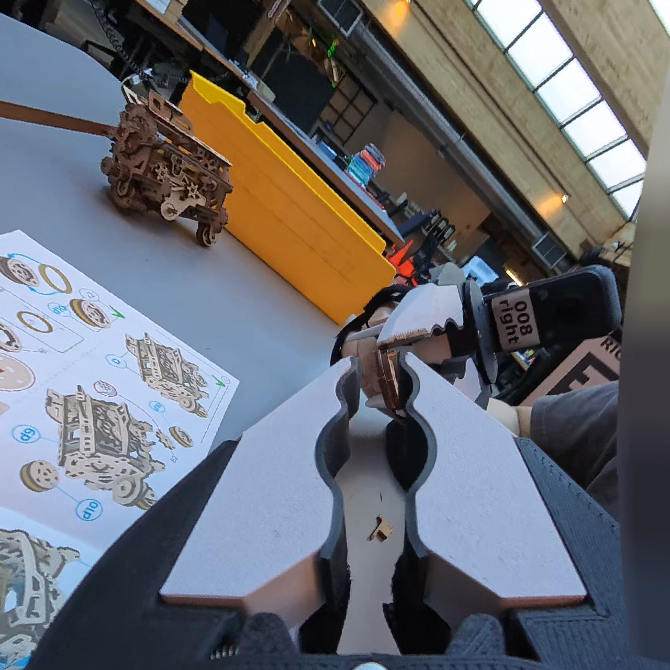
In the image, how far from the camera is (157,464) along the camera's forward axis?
0.615 feet

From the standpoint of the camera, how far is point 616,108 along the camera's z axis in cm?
388.0

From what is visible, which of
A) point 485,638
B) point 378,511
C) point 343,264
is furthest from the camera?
point 343,264

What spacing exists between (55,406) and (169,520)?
0.429 feet

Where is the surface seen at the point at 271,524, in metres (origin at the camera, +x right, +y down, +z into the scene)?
(-0.011, 0.035, 0.073)

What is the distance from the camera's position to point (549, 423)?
418 mm

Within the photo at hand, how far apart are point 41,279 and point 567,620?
272 mm

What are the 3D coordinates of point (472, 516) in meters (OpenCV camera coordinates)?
(0.025, 0.033, 0.070)

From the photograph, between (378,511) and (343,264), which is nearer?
(378,511)

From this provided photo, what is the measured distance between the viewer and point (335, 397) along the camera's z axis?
10.9 cm

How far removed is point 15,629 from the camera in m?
0.112

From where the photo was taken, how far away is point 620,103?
12.353 feet

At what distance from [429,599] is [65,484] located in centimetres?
14.3

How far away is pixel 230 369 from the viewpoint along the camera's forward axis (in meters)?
0.298

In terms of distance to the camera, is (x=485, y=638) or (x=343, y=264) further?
(x=343, y=264)

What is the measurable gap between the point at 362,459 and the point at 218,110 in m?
0.380

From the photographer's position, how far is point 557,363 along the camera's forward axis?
0.805 m

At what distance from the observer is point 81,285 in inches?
10.36

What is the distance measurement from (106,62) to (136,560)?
199.93 inches

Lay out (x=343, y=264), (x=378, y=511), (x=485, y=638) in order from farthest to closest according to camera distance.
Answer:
(x=343, y=264) > (x=378, y=511) > (x=485, y=638)

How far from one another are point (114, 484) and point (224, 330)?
17.9cm

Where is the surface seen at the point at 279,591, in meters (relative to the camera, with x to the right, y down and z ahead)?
(-0.008, 0.041, 0.062)
